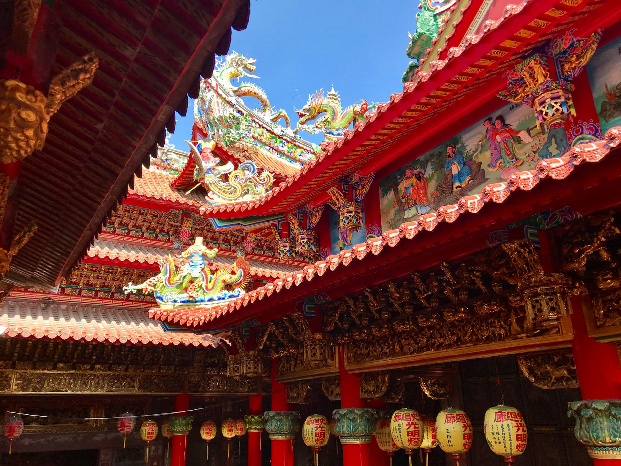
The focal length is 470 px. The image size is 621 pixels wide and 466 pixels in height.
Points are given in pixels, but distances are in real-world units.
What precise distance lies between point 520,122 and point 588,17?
3.43 feet

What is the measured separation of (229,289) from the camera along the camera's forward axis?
8602 millimetres

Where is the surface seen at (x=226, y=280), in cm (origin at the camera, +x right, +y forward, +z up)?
(-150, 844, -86)

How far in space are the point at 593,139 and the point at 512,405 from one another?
5.10m

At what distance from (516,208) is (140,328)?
7.77m

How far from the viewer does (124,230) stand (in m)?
11.0

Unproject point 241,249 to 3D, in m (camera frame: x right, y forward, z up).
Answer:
(-1.82, 12.45, -0.43)

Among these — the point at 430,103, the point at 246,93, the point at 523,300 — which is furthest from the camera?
the point at 246,93

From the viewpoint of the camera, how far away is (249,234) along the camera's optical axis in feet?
29.4

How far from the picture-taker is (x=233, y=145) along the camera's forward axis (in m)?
12.4

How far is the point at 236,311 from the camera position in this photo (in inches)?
241

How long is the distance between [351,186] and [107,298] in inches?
254

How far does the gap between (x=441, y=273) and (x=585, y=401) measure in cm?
151

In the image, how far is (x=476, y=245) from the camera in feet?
12.6

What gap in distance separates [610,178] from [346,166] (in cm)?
364

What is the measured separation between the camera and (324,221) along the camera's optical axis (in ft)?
24.0

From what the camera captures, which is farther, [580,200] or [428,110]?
[428,110]

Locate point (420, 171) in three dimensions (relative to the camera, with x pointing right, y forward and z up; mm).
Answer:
(1329, 5695, 739)

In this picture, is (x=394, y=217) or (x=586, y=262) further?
(x=394, y=217)

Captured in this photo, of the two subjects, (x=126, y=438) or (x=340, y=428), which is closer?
(x=340, y=428)

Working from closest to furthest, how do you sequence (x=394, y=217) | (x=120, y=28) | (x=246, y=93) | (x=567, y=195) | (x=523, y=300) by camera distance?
(x=120, y=28) < (x=567, y=195) < (x=523, y=300) < (x=394, y=217) < (x=246, y=93)

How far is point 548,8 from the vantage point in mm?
3359

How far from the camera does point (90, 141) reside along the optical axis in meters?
2.94
